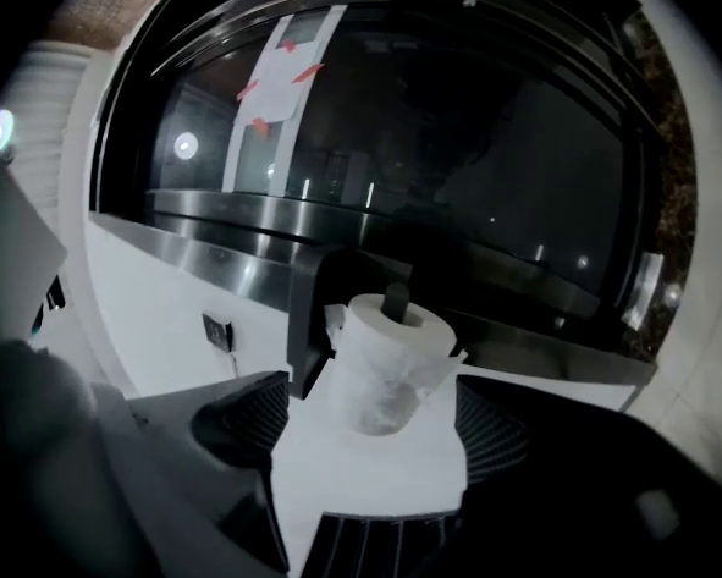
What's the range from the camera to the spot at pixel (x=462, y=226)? 37.2 cm.
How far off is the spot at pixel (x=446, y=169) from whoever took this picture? 34.4 cm.
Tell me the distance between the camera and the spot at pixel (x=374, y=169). 37.8 cm.
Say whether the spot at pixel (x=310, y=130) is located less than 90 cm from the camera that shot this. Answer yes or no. Yes.
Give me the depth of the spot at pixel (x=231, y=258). 26.2 cm.
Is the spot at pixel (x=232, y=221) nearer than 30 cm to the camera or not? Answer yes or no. No.
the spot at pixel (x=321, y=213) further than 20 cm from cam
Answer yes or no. Yes.
